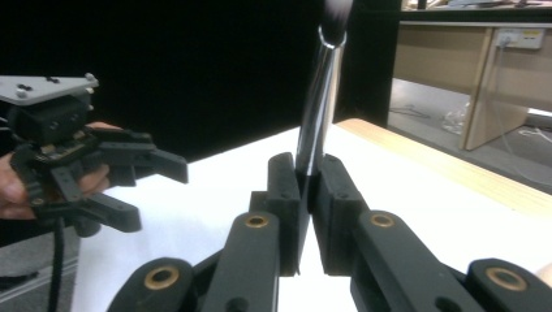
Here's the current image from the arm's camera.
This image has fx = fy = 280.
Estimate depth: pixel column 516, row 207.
Approximately 37.2 centimetres
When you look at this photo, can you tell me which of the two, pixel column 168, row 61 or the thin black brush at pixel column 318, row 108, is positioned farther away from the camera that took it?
Pixel column 168, row 61
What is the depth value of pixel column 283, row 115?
Approximately 132.9 centimetres
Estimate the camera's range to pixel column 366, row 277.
Approximately 7.0 centimetres
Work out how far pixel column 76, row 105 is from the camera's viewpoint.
Approximately 23.7 centimetres
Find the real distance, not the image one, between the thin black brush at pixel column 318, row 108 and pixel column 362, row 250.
Approximately 4.0 centimetres
